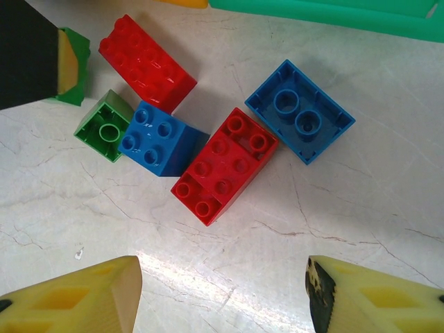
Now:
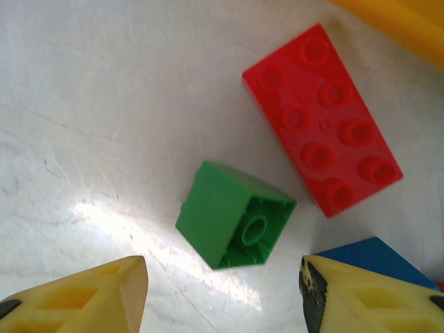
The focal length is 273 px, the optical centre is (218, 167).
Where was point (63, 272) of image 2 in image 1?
[42, 195]
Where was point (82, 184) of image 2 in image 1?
[48, 137]
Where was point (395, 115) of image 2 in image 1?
[194, 43]
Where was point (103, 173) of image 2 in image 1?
[57, 128]
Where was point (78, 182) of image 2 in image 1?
[46, 137]
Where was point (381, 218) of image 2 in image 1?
[205, 107]
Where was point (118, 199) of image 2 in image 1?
[65, 140]
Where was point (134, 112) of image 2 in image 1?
hidden
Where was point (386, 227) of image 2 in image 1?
[209, 112]
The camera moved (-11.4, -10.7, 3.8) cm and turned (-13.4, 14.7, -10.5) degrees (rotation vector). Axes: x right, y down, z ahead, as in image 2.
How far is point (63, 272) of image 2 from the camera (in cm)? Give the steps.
Same point in image 1: (42, 195)
Lens distortion: small
Without the rotation = (42, 195) rotated by (13.4, -14.7, 10.5) degrees = (-82, 81)
Parallax in y = 81 - 272 = -191 px
Pixels from centre = 81 - 167 = -86 px
Depth = (focal length × move down - pixels from centre × move ahead) / parallax = (273 × (-10.7) - (-86) × 3.8) / (-191) = (-2921.1 - (-326.8)) / (-191) = -2594.3 / (-191) = 13.6 cm
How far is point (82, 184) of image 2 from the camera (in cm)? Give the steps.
Same point in image 1: (48, 137)
Lens distortion: small
Without the rotation = (48, 137) rotated by (13.4, -14.7, 10.5) degrees = (-73, 3)
Parallax in y = 3 - 184 = -181 px
Pixels from centre = 3 - 167 = -164 px
Depth = (focal length × move down - pixels from centre × move ahead) / parallax = (273 × (-10.7) - (-164) × 3.8) / (-181) = (-2921.1 - (-623.2)) / (-181) = -2297.9 / (-181) = 12.7 cm
